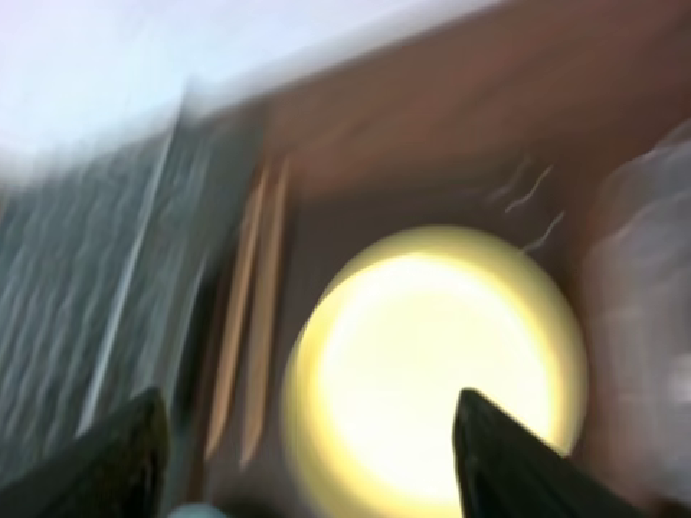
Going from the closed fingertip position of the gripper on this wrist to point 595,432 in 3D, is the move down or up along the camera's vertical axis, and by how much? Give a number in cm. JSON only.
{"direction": "down", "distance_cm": 5.7}

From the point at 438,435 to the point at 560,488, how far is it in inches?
9.58

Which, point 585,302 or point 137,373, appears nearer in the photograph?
point 585,302

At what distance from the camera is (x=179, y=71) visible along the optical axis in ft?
1.706

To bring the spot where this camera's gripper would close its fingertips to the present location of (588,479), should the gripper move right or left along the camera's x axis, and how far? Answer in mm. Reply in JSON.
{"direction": "right", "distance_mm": 43}

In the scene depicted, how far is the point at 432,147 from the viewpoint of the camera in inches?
14.32

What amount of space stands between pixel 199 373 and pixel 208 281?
8.4 cm

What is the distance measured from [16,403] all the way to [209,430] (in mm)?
343

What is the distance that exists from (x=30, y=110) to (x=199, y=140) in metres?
0.385

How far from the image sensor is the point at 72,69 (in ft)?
1.770

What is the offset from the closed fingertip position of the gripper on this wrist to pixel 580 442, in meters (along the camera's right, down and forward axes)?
(0.133, 0.063, 0.164)

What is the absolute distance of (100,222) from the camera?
57.4 cm

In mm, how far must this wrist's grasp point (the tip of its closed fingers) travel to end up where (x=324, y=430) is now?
250

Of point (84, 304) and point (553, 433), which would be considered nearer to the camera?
point (553, 433)

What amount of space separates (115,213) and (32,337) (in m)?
0.206

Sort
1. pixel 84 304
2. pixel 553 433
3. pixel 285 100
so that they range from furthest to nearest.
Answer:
1. pixel 84 304
2. pixel 285 100
3. pixel 553 433

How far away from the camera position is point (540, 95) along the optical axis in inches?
13.00

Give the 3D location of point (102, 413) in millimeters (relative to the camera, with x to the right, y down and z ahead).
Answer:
(-188, 120, 346)

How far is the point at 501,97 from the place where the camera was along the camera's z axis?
345 mm

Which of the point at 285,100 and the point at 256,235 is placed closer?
the point at 256,235

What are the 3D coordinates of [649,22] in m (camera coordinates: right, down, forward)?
(0.189, -0.148, 0.307)

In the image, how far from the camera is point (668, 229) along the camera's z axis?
26.6 cm

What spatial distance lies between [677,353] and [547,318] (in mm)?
60

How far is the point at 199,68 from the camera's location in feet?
1.677

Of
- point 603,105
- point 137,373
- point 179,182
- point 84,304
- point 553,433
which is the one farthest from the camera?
point 84,304

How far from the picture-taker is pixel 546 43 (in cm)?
33.9

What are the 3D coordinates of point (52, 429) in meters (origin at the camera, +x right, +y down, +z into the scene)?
(-0.334, 0.195, 0.503)
